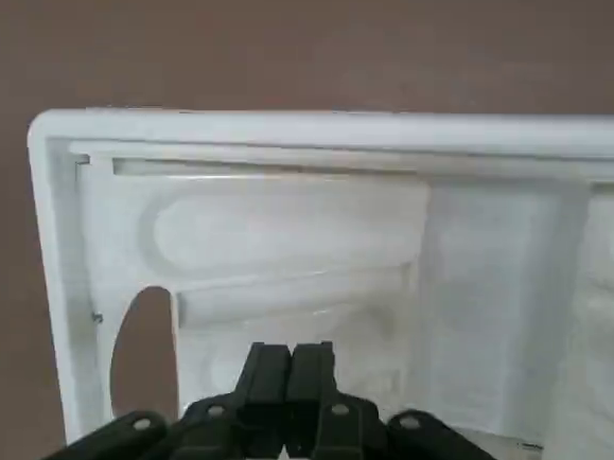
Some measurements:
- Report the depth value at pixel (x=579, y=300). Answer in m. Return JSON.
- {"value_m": 0.30}
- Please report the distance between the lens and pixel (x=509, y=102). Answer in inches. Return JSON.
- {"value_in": 13}
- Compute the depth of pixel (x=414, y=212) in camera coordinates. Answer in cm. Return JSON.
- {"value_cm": 32}
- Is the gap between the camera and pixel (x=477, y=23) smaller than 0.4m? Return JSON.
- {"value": true}
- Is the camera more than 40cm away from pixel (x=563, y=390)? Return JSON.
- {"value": false}
